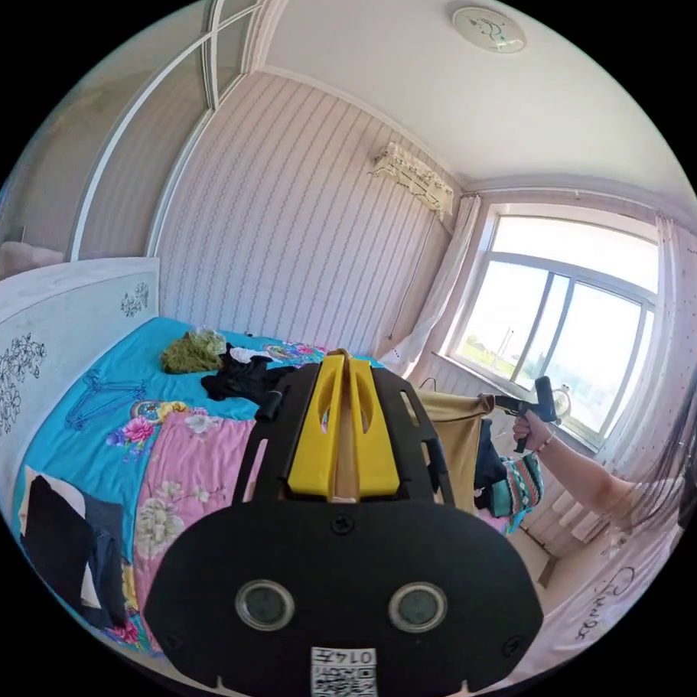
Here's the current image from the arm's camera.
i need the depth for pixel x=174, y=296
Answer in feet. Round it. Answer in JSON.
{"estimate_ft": 5}
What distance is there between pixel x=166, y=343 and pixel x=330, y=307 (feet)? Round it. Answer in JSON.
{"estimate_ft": 5}
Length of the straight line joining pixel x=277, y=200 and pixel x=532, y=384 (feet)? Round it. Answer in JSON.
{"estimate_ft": 10}
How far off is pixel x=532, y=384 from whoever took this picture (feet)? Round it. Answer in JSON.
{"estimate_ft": 5}
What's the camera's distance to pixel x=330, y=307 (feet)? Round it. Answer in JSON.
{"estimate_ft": 7}
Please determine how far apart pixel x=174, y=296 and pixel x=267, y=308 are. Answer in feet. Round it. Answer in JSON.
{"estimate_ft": 3}
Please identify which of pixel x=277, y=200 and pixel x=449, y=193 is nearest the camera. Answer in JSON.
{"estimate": "pixel x=277, y=200"}
